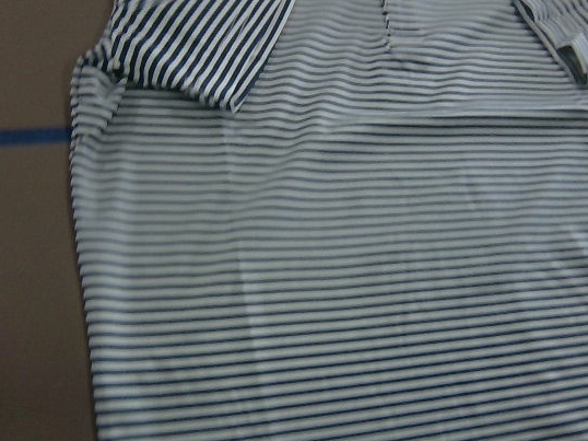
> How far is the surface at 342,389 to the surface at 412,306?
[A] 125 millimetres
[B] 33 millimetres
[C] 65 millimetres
[C] 65 millimetres
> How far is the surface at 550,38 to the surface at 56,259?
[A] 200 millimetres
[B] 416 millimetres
[B] 416 millimetres
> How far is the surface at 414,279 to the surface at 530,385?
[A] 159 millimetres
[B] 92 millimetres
[B] 92 millimetres
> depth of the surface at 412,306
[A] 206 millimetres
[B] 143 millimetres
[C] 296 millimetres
[C] 296 millimetres
